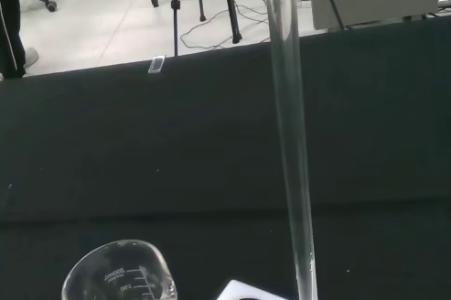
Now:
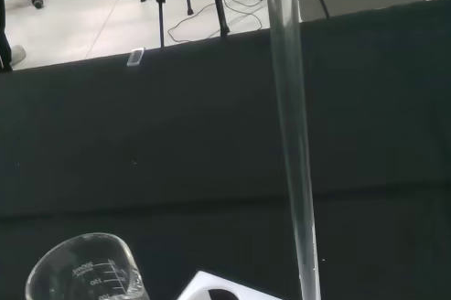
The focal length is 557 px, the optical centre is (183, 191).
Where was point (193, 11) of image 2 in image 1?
[206, 17]
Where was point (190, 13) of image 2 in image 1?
[203, 19]
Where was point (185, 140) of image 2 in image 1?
[207, 148]
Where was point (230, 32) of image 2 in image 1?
[243, 39]
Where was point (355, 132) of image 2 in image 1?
[377, 144]
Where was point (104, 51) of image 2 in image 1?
[117, 55]
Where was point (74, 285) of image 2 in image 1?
[106, 291]
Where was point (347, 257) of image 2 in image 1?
[371, 269]
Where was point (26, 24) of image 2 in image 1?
[40, 26]
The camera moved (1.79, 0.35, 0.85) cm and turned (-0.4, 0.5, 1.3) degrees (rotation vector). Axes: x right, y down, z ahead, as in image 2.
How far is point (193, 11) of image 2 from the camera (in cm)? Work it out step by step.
In image 1: (206, 17)
Lens distortion: small
Corrected for the turn = (206, 17) rotated by (0.4, -0.5, -1.3) degrees = (197, 12)
Shift in x = 197 - 193 = 4 px, too small to triangulate
Depth by eye ≈ 277.8 cm
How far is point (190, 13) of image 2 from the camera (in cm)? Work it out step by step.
In image 1: (203, 19)
Lens distortion: small
Corrected for the turn = (203, 19) rotated by (0.4, -0.5, -1.3) degrees = (194, 14)
Shift in x = 194 - 190 = 4 px, too small to triangulate
Depth by eye ≈ 277.2 cm
